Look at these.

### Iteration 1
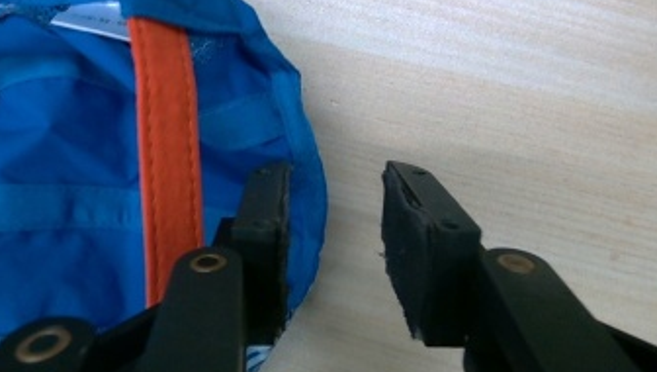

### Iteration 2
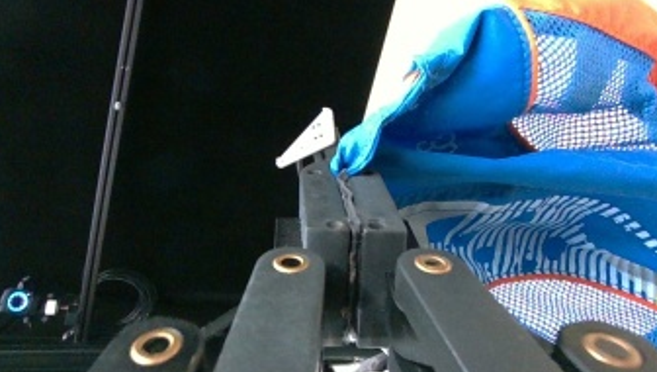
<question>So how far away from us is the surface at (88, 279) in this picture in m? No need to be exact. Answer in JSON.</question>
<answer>{"value_m": 1.22}</answer>
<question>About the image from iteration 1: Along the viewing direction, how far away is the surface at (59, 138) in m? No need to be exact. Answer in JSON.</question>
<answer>{"value_m": 0.11}</answer>
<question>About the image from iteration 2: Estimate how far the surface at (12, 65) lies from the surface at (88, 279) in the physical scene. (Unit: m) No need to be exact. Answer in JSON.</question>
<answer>{"value_m": 0.62}</answer>
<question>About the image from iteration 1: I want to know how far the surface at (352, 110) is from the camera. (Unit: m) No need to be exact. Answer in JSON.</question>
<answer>{"value_m": 0.14}</answer>
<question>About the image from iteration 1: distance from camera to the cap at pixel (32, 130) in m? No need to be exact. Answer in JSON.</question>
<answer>{"value_m": 0.11}</answer>
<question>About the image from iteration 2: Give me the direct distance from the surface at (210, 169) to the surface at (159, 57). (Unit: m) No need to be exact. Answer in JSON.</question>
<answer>{"value_m": 0.36}</answer>
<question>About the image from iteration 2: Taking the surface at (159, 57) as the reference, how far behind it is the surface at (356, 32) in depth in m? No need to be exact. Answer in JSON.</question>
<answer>{"value_m": 0.17}</answer>
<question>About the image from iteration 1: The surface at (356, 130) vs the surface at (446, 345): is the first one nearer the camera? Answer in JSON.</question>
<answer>{"value": false}</answer>
